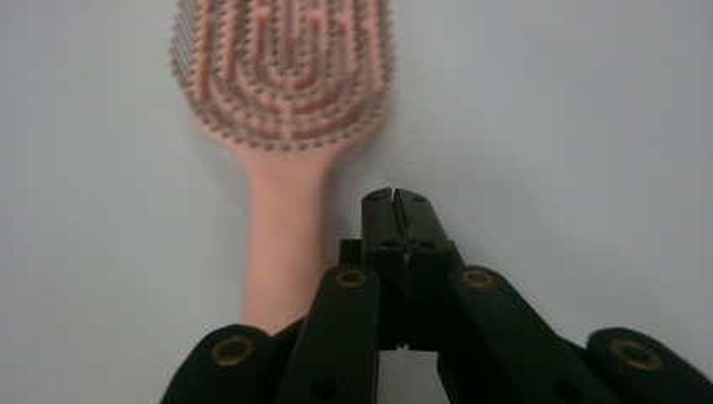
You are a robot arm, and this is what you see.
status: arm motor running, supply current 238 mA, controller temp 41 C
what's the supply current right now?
the supply current is 238 mA.
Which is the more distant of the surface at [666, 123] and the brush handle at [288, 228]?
surface at [666, 123]
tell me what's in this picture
a pink hairbrush lies on a plain pale surface, with a black robot gripper in front of it.
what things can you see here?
a pink hairbrush and a black gripper
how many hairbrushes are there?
just one
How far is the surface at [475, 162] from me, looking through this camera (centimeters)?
13.6
